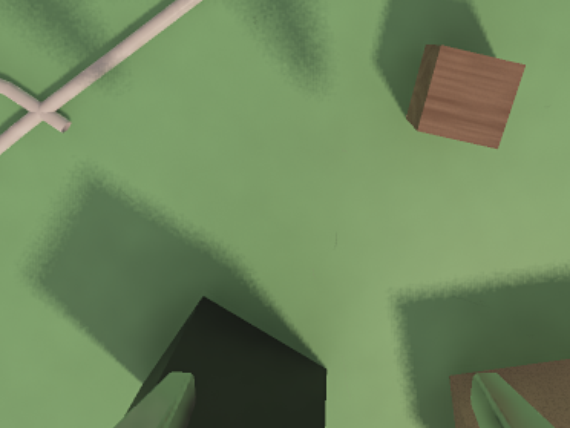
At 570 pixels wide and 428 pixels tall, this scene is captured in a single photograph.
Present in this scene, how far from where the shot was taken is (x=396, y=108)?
0.729 ft

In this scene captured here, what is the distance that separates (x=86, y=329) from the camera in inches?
11.03

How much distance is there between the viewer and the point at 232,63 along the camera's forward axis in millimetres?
224

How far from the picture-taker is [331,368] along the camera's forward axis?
27.4cm

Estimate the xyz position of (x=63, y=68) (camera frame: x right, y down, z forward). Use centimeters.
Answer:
(-10.1, -6.8, 23.3)

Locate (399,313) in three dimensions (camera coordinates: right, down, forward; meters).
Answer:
(0.062, 0.053, 0.258)

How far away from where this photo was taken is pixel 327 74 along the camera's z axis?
220 mm

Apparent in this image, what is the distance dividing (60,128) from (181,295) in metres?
0.102

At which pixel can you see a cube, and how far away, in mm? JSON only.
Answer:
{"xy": [463, 95], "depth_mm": 185}

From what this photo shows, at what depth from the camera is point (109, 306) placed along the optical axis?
0.274 m

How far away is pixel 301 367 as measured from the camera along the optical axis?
0.261m

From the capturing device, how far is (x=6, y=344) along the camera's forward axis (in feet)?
0.947
